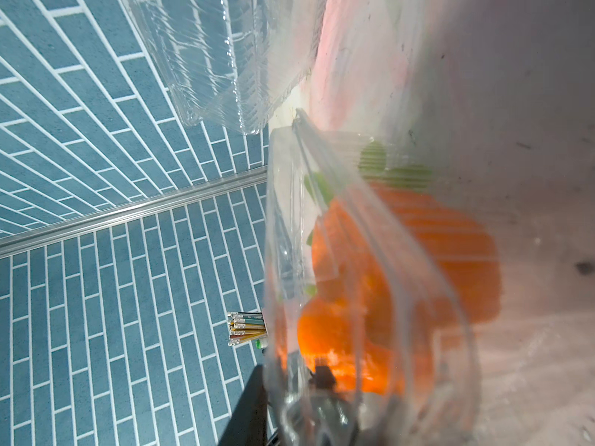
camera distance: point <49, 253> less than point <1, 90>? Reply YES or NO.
NO
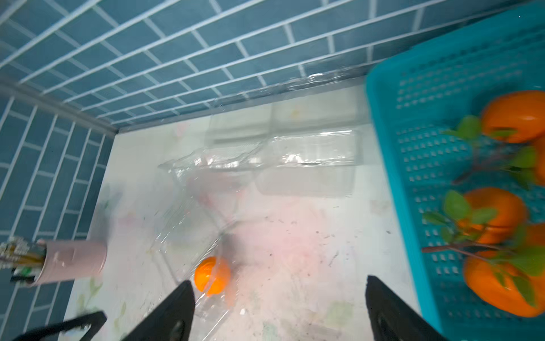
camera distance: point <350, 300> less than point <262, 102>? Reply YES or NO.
YES
